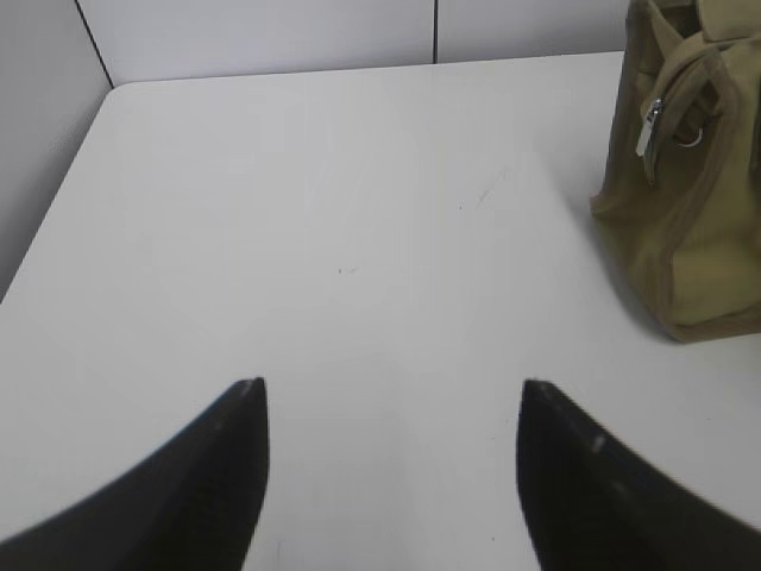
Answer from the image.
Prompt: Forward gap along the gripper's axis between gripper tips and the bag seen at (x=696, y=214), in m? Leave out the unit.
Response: 0.252

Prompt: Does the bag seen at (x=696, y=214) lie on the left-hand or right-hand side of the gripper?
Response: right

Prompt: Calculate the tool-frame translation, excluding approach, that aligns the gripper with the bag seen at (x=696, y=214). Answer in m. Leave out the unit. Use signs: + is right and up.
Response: (0.191, -0.028)

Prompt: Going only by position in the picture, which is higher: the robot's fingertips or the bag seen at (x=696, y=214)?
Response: the bag seen at (x=696, y=214)

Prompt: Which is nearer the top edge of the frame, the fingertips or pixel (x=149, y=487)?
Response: the fingertips

